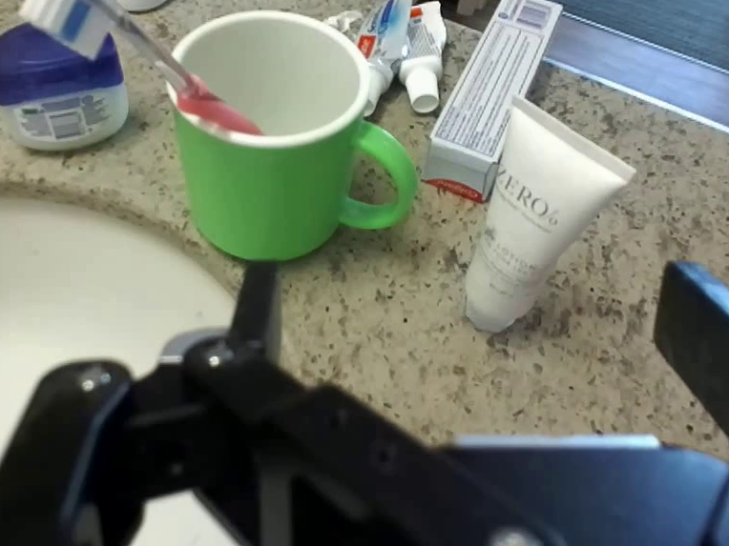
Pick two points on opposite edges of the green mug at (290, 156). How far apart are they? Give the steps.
Physical size ~ 10.2 cm
Endpoints: (241, 13), (321, 245)
Size in the image = sqrt((321 - 241)**2 + (245 - 13)**2) = 245 px
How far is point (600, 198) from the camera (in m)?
0.23
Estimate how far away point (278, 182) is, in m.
0.26
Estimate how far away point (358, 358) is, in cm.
28.6
